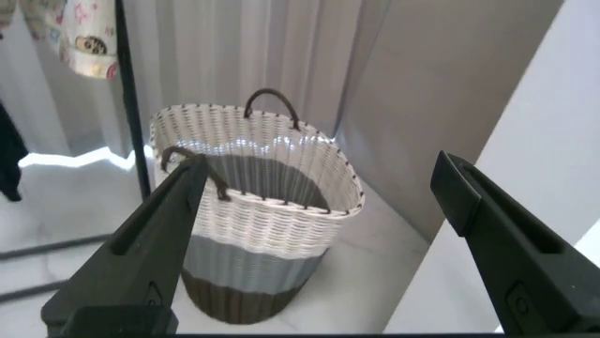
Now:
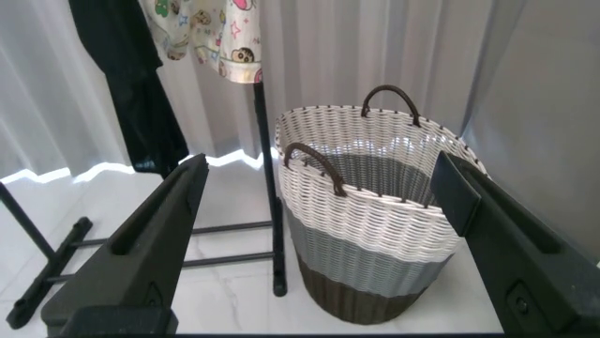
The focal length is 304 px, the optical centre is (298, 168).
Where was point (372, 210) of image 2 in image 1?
[256, 213]
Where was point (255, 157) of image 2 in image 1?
[124, 156]
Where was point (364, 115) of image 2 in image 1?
[247, 117]
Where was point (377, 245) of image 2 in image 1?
[262, 246]
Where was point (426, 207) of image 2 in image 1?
[306, 207]
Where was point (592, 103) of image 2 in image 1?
[425, 115]
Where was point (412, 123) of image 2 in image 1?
[293, 126]
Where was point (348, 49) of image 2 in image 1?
[230, 46]
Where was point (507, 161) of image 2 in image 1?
[369, 160]
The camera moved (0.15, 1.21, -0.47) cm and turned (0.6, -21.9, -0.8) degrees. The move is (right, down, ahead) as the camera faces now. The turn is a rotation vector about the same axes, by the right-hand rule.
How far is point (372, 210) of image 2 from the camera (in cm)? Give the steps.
Same point in image 1: (256, 213)
Lens distortion: small
With the camera's turn undone = (256, 213) rotated by (-0.6, 21.9, 0.8) degrees = (373, 217)
Parallax in y = 217 - 210 = 7 px, too small to triangulate
Depth ~ 52.8 cm
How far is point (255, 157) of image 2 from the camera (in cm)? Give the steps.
Same point in image 1: (124, 156)
Lens distortion: small
With the camera's turn undone = (124, 156) rotated by (-0.6, 21.9, 0.8) degrees = (256, 159)
Parallax in y = 159 - 157 = 2 px, too small to triangulate
Depth ~ 144.6 cm
